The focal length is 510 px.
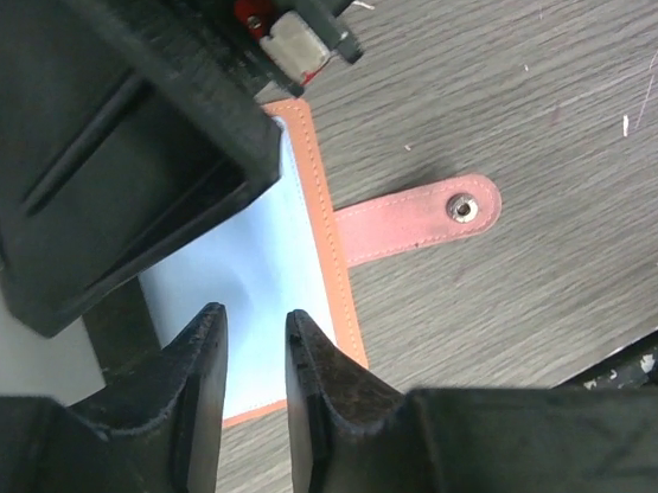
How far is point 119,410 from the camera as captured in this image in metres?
0.070

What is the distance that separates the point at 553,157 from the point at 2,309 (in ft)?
0.686

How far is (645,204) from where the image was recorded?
23.7cm

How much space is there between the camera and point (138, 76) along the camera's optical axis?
7.6 cm

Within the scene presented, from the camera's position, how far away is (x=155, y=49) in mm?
64

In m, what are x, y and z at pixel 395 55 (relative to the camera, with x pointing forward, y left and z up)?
(0.184, -0.022, 0.067)

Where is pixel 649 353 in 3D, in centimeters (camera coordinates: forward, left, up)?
(25.3, -14.5, -4.9)

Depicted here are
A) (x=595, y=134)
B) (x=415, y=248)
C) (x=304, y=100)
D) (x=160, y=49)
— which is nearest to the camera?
(x=160, y=49)

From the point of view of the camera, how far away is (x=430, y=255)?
20.3cm

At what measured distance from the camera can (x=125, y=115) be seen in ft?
0.269

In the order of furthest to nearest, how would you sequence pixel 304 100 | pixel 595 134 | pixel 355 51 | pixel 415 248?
pixel 595 134 → pixel 415 248 → pixel 304 100 → pixel 355 51

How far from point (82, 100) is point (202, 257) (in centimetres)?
9.4

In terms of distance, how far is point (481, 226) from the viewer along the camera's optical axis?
208 millimetres

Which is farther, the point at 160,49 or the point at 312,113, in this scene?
the point at 312,113

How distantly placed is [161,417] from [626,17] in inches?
9.20

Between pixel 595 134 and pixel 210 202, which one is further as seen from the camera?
pixel 595 134

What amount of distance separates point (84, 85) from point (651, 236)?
0.796 ft

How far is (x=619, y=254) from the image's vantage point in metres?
0.237

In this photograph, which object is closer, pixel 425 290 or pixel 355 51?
pixel 355 51

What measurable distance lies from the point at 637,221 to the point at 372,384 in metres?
0.196

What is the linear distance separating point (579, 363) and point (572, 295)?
0.033 m

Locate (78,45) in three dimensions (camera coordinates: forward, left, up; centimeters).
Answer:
(7.5, 3.9, 3.1)

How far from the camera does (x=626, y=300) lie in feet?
0.798
